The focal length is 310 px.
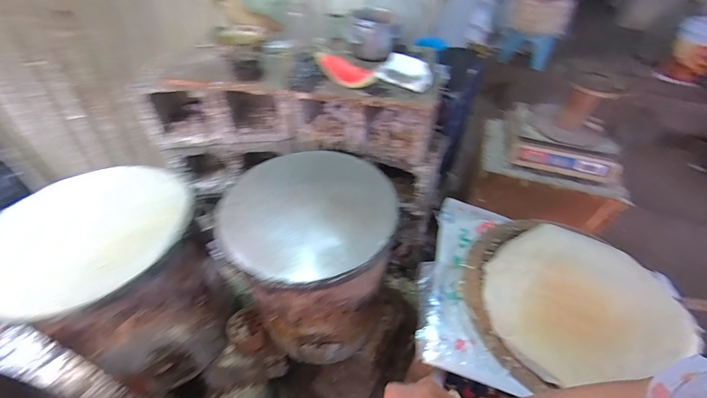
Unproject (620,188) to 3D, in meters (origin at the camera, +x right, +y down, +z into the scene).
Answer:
(0.887, -0.034, 1.031)

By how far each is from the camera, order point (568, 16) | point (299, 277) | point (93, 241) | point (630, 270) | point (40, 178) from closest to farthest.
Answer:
point (299, 277) → point (93, 241) → point (630, 270) → point (40, 178) → point (568, 16)

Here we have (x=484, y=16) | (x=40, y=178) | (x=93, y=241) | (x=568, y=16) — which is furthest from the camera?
(x=484, y=16)

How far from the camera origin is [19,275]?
1.866 feet

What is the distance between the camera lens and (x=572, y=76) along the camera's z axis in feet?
3.10

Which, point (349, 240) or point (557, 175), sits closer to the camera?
point (349, 240)

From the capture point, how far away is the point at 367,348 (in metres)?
0.93

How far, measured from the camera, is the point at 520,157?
3.539ft

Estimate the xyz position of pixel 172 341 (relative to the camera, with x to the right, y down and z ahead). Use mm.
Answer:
(-421, 330, 722)

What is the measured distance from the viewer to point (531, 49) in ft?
7.24

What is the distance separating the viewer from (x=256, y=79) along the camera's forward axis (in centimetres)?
76.2

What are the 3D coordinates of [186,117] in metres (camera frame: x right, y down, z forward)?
(-0.510, -0.248, 0.950)

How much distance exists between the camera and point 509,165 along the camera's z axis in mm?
1105

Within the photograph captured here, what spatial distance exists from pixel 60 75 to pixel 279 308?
820 mm

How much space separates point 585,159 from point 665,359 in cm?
62.7

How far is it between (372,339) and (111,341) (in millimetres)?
641

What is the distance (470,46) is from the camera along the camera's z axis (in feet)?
7.82

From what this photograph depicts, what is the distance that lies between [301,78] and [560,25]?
2141mm

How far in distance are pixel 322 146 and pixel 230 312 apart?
571mm

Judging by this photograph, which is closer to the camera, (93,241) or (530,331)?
(530,331)

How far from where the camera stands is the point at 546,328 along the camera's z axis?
1.928ft

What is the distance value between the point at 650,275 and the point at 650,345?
0.16 m

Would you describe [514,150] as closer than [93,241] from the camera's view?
No
